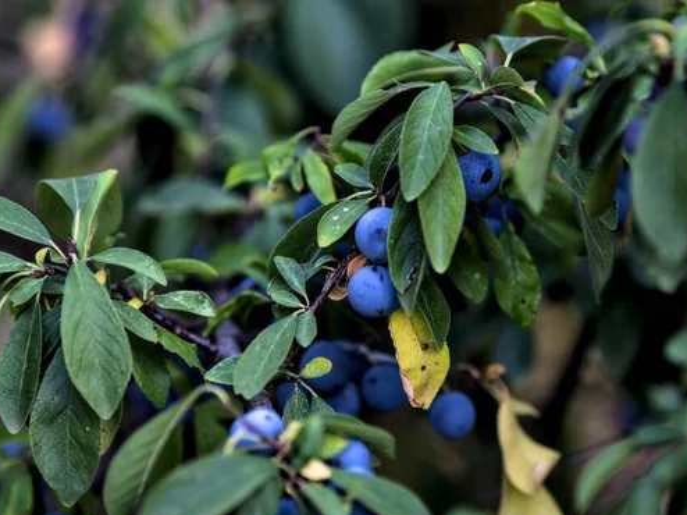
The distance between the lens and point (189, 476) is 31.3 cm.
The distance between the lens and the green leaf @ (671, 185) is 32.5 cm.
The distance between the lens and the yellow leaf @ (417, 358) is 38.2 cm.
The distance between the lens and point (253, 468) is 31.6 cm.
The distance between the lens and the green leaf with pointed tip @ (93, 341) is 35.7 cm.
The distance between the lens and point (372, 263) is 37.8 cm.
